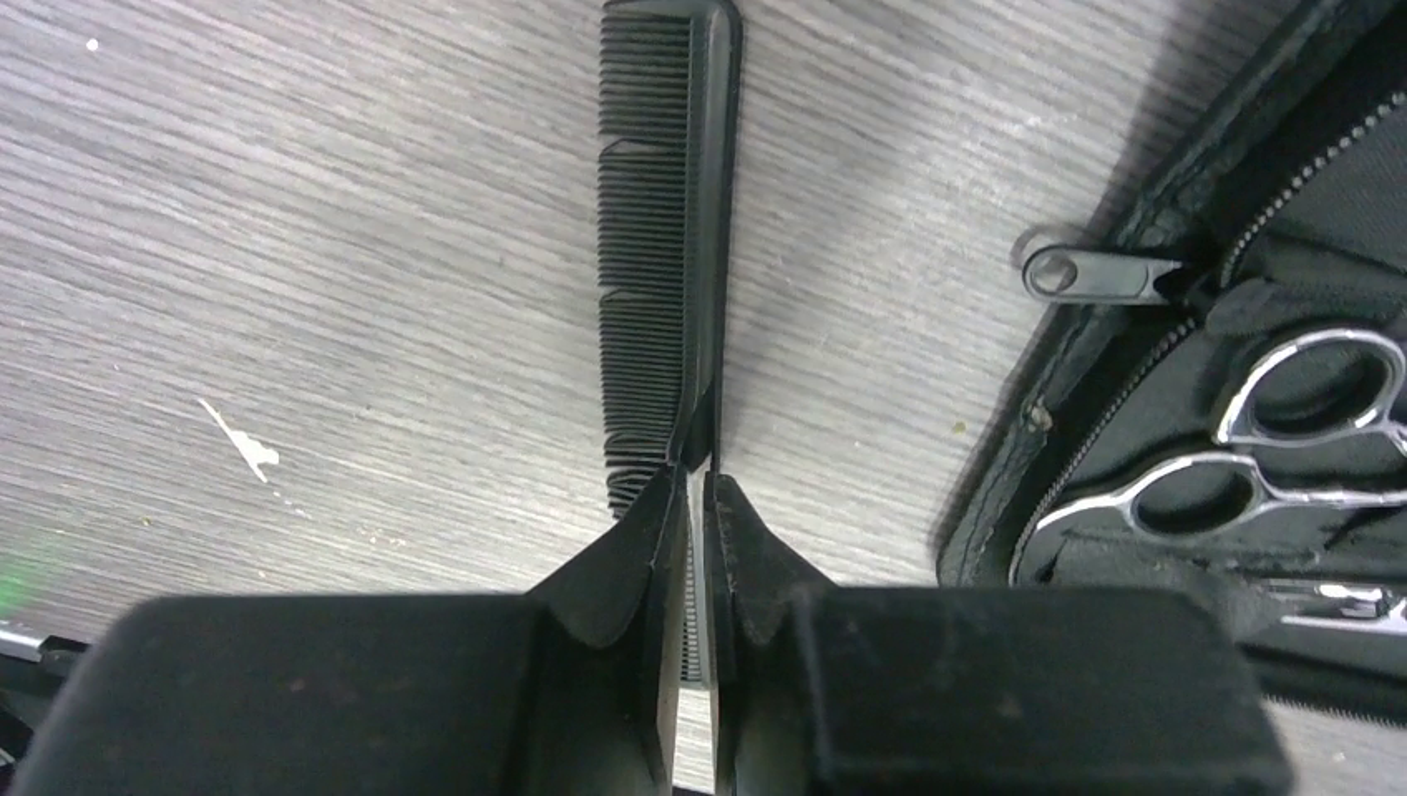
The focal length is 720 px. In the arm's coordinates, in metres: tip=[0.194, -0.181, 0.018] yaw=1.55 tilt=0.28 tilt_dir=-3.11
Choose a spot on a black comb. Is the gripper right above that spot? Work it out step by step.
Black comb: at (671, 40)
Going straight down, the gripper lands at: (689, 461)
Gap right in the picture ≈ -0.002 m
Gap up in the picture ≈ 0.084 m
Picture right, in the arm's axes = (cos(yaw), sin(yaw)) = (cos(1.55), sin(1.55)) = (0.021, 1.000)
Picture up, in the arm's axes = (-sin(yaw), cos(yaw)) = (-1.000, 0.021)
Move = gap right × picture right + gap up × picture up = -0.002 × (0.021, 1.000) + 0.084 × (-1.000, 0.021) = (-0.084, 0.000) m
Target = tip + move = (0.194, -0.181) + (-0.084, 0.000) = (0.110, -0.181) m
Length of the move = √((-0.084)² + 0.000²) = 0.084 m
Lined up (within 0.02 m)? 0.084 ≥ 0.02, so no
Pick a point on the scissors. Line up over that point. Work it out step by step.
Scissors: at (1105, 509)
Going straight down, the gripper lands at: (689, 461)
Gap right in the picture ≈ 0.087 m
Gap up in the picture ≈ -0.002 m
Picture right, in the arm's axes = (cos(yaw), sin(yaw)) = (cos(1.55), sin(1.55)) = (0.021, 1.000)
Picture up, in the arm's axes = (-sin(yaw), cos(yaw)) = (-1.000, 0.021)
Move = gap right × picture right + gap up × picture up = 0.087 × (0.021, 1.000) + (-0.002) × (-1.000, 0.021) = (0.004, 0.087) m
Target = tip + move = (0.194, -0.181) + (0.004, 0.087) = (0.198, -0.094) m
Length of the move = √(0.004² + 0.087²) = 0.087 m
Lined up before moving (within 0.02 m)? 0.087 ≥ 0.02, so no
